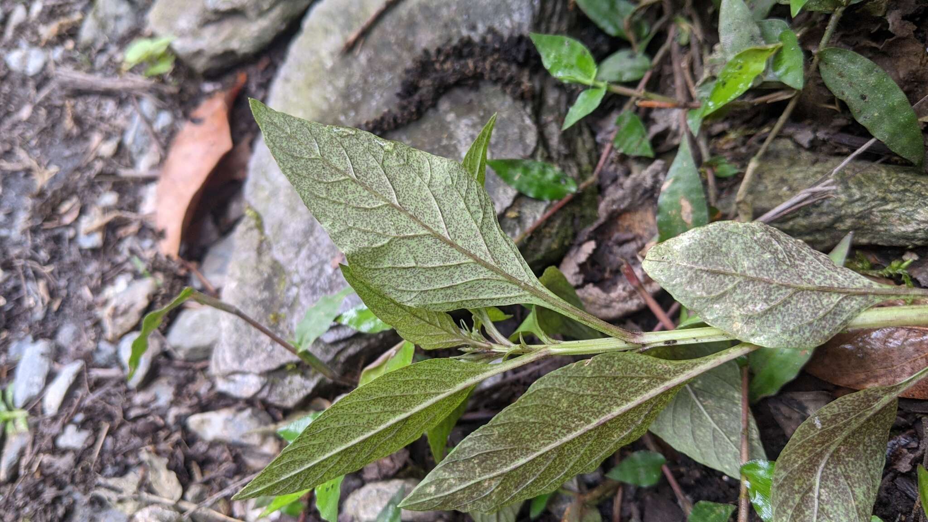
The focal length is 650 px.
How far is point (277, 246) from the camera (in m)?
0.199
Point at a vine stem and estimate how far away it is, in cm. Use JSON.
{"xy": [776, 129], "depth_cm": 15.9}
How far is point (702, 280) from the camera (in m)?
0.114
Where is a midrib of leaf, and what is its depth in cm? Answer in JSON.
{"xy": [626, 407], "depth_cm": 12.0}
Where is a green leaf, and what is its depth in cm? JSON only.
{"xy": [407, 219], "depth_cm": 12.1}
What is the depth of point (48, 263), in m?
0.237
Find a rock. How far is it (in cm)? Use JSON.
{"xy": [379, 500], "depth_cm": 16.7}
